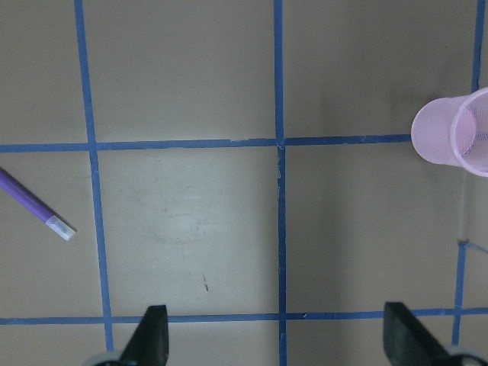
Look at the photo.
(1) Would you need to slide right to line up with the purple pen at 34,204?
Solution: nope
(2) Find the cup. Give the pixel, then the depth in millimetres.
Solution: 453,129, 347 mm
